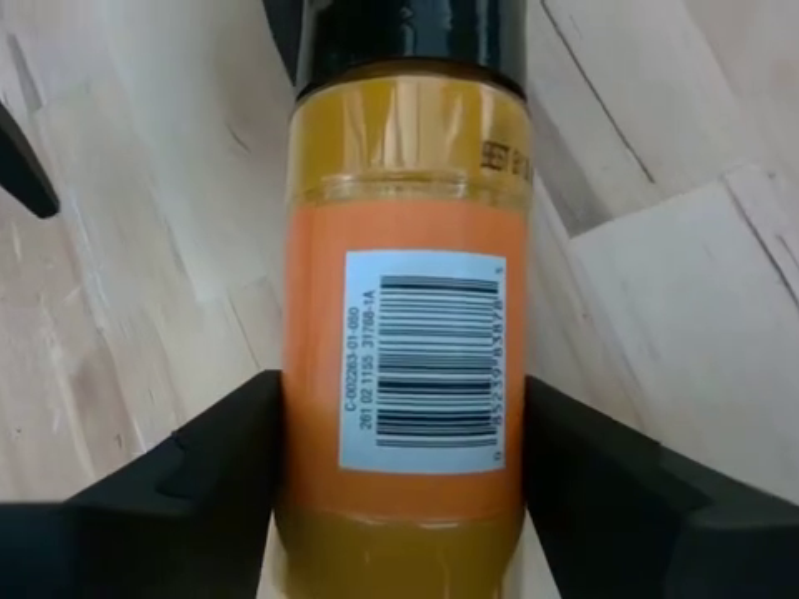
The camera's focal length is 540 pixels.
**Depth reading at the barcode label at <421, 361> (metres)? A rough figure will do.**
0.08 m.

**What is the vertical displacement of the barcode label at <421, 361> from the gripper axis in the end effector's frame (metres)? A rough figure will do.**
Should be 0.02 m up.

